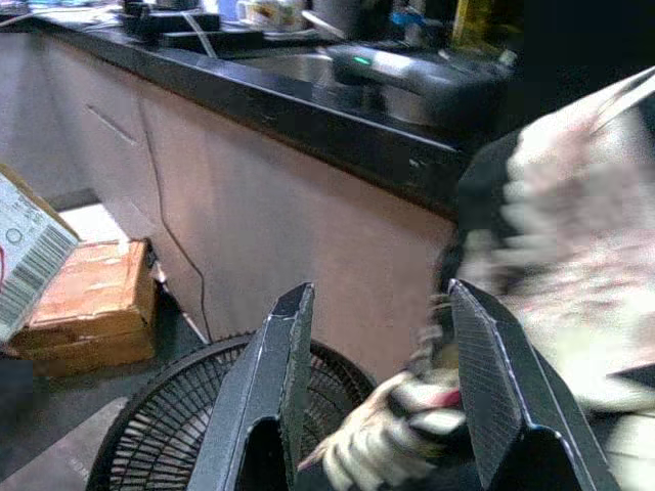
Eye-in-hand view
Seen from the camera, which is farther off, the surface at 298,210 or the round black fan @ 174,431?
the surface at 298,210
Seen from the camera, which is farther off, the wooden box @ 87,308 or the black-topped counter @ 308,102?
the wooden box
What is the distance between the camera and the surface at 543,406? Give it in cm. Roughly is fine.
7 centimeters
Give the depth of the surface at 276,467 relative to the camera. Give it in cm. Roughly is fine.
7 centimeters
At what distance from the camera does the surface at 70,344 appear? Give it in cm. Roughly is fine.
93 centimeters
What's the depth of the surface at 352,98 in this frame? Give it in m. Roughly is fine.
0.42 meters
